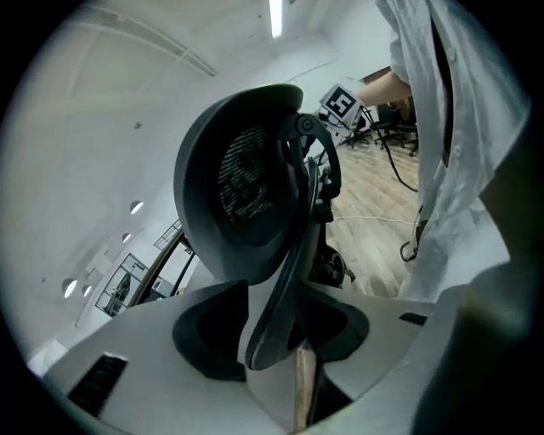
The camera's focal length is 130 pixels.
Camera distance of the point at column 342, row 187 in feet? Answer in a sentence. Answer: The range from the camera to the point at column 342, row 187 is 5.7 ft.
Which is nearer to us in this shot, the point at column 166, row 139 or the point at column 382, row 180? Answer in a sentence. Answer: The point at column 166, row 139 and the point at column 382, row 180 differ in depth, and the closer of them is the point at column 382, row 180.
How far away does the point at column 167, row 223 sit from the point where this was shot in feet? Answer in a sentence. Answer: The z-distance from the camera to the point at column 167, row 223 is 15.0 ft.
